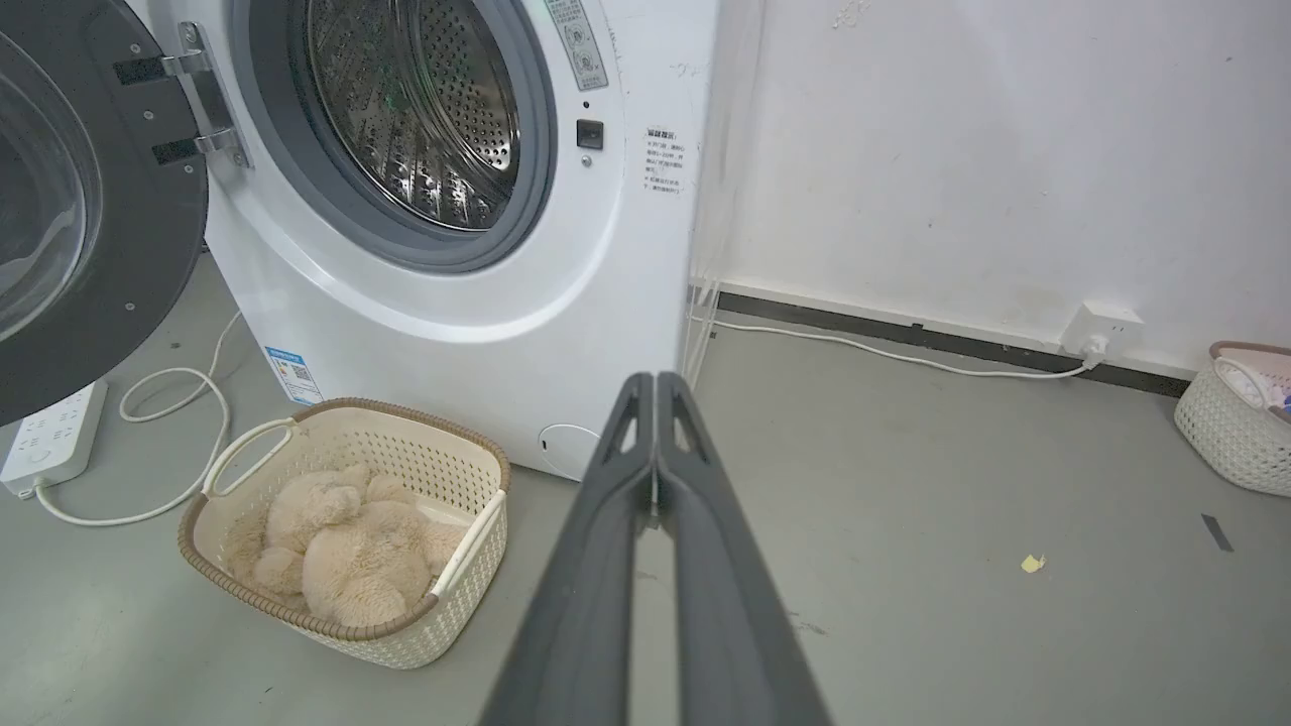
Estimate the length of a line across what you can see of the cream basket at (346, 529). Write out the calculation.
Physical size ≈ 25.4 cm
Edges: (294, 628), (411, 410)
Size in the image = √((411 − 294)² + (628 − 410)²) = 247 px
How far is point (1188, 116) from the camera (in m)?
0.657
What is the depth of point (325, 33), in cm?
49.0
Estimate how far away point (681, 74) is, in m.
0.342
